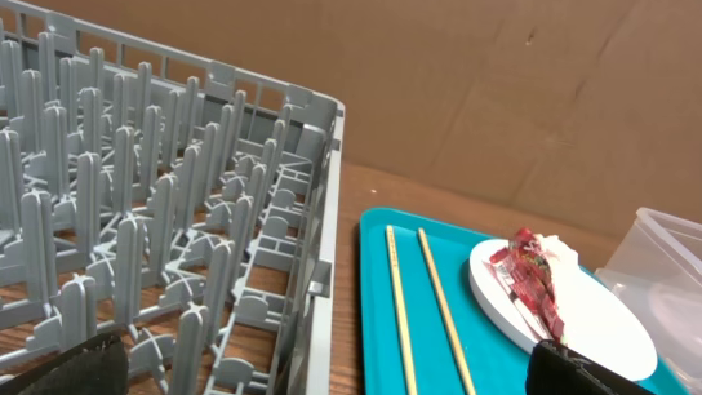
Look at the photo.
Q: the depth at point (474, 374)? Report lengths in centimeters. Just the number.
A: 33
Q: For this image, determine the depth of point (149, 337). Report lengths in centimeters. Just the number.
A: 22
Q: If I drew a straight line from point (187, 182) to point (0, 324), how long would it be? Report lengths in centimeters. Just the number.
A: 16
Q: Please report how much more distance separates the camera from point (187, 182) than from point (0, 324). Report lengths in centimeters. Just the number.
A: 11
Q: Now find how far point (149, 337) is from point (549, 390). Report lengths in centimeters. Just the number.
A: 21
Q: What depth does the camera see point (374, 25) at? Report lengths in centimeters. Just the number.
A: 54
